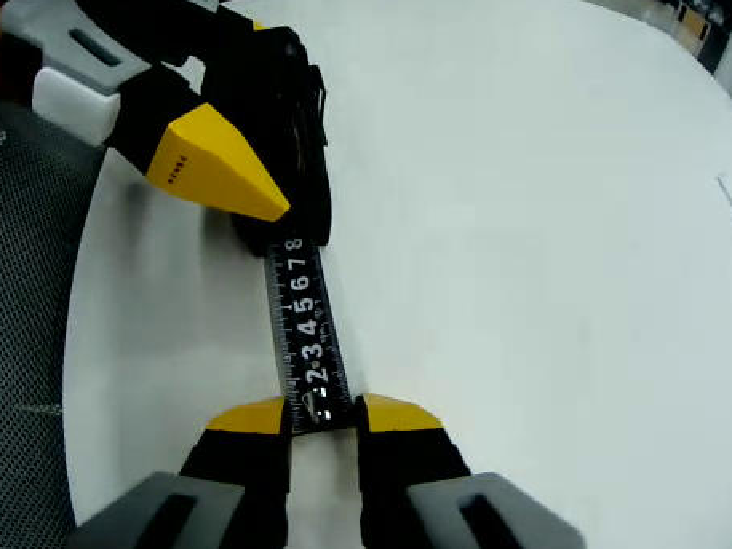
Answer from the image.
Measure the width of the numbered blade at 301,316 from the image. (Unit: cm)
Approx. 2.4 cm

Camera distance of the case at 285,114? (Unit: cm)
Approx. 11.6 cm

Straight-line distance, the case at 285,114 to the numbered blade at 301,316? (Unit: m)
Approx. 0.079 m

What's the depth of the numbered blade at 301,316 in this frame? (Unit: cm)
Approx. 13.4 cm

